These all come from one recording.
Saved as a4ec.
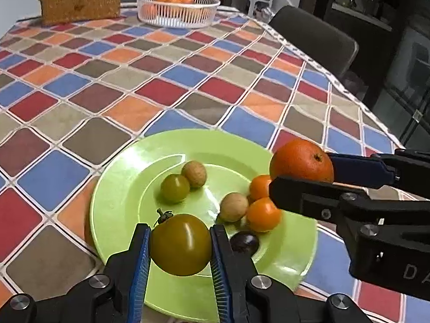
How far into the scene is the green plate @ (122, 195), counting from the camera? Its depth is about 256 millimetres.
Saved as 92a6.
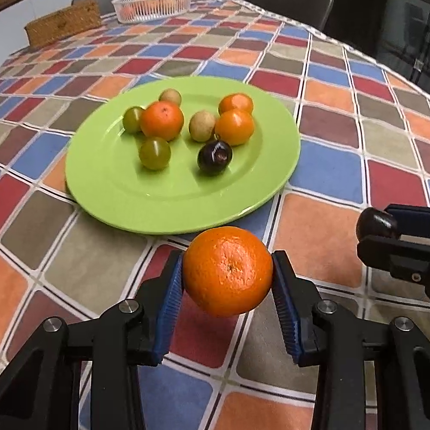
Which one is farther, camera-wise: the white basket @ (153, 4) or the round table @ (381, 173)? My answer is the white basket.
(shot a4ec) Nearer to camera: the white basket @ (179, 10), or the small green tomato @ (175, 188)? The small green tomato, I think.
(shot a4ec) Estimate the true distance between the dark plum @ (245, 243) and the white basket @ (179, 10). Straight line: 700 millimetres.
